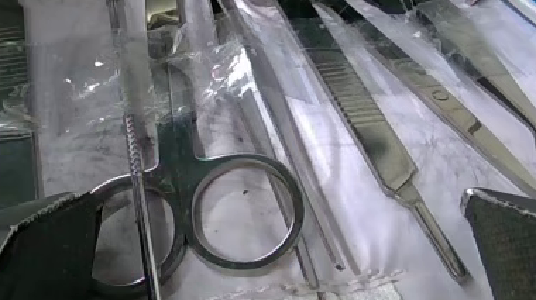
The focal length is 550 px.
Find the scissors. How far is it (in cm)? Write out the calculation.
Position in the image: (182, 173)
Edge pixels: (144, 177), (267, 156)
Size in pixels = √((267 − 144)² + (177 − 156)²) = 125 px
Real size ≈ 2.5 cm
Depth = focal length × real size / size in pixels = 550 × 2.5 / 125 = 11.0 cm
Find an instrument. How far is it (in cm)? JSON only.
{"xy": [385, 155], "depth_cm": 11.6}
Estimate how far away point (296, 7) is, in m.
0.15
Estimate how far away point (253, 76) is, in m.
0.13
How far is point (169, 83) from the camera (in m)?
0.13
